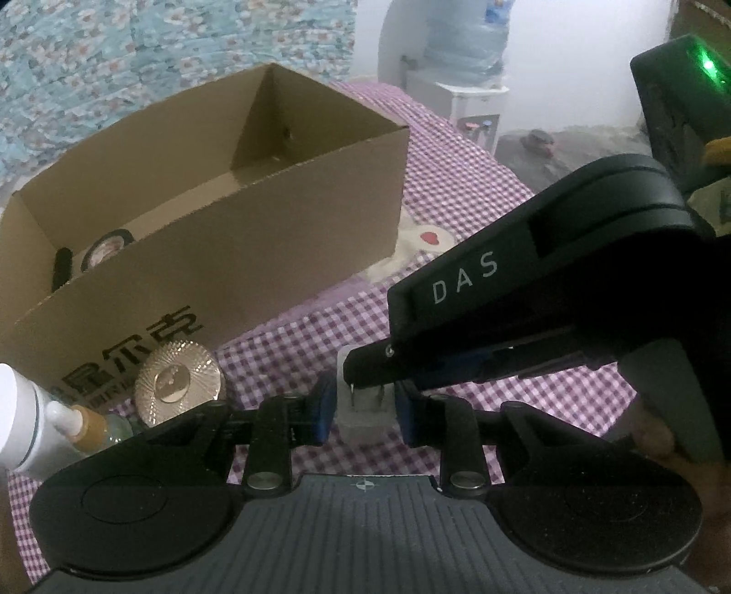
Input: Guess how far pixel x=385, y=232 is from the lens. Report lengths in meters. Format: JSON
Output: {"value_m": 0.240}
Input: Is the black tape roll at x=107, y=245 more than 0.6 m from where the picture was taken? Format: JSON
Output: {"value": false}
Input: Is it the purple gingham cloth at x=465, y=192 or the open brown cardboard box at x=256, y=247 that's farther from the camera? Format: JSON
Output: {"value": "purple gingham cloth"}
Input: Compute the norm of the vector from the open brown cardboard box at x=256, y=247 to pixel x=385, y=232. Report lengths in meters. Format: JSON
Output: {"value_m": 0.098}
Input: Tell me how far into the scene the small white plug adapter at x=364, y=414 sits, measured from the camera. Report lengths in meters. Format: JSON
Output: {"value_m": 0.137}
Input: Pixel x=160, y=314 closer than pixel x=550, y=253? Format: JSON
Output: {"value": false}
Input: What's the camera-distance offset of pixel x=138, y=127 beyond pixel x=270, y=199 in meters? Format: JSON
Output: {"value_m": 0.077}
